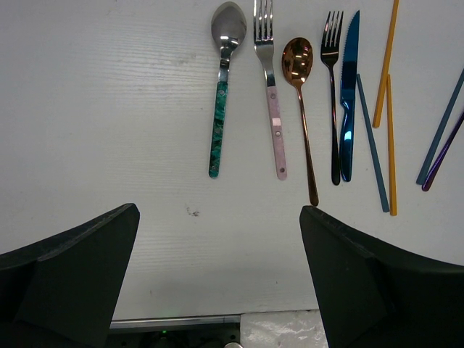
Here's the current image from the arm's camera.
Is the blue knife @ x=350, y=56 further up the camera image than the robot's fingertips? Yes.
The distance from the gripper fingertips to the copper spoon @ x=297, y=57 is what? 25.3 centimeters.
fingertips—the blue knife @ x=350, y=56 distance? 31.2 centimeters.
